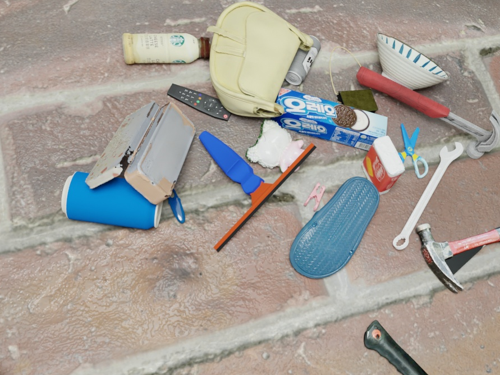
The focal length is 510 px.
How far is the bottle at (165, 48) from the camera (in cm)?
98.9
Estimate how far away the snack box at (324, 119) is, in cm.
101.4
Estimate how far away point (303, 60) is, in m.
1.038
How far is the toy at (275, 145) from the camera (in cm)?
97.2
